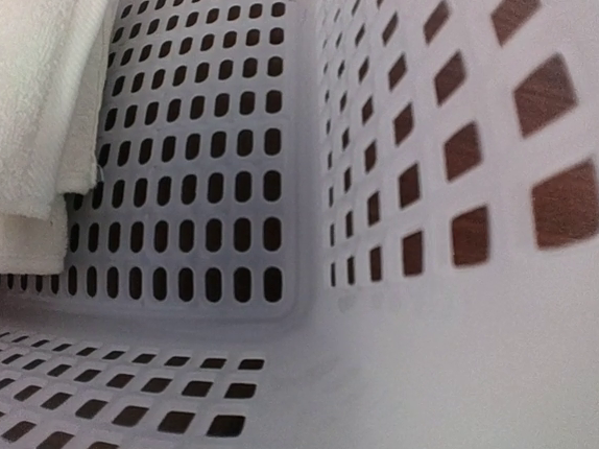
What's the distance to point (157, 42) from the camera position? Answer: Seen from the camera, point (157, 42) lies at a depth of 14.2 centimetres.
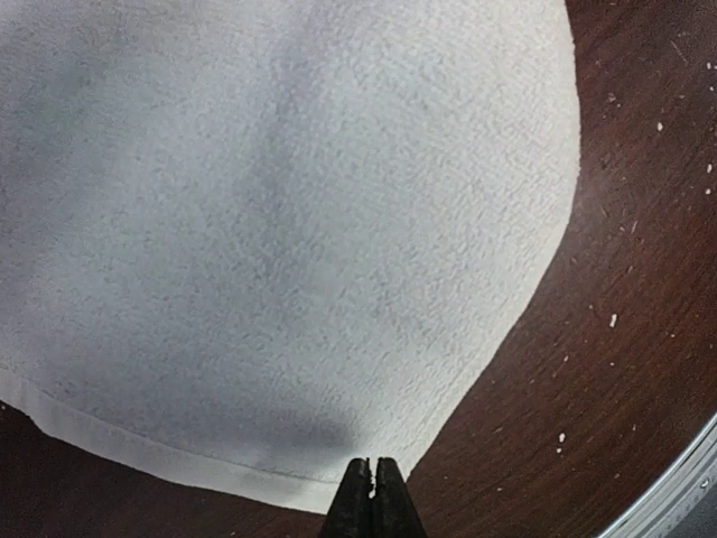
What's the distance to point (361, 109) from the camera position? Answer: Seen from the camera, point (361, 109) lies at a depth of 8.1 centimetres.
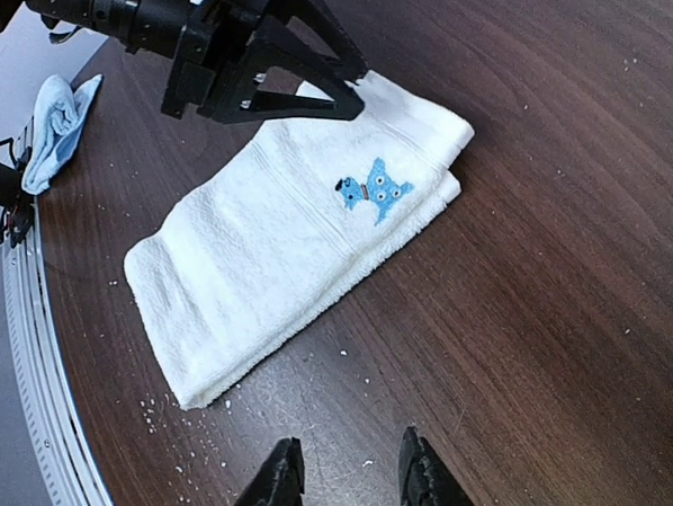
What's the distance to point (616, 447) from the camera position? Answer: Seen from the camera, point (616, 447) lies at a depth of 14.5 centimetres.
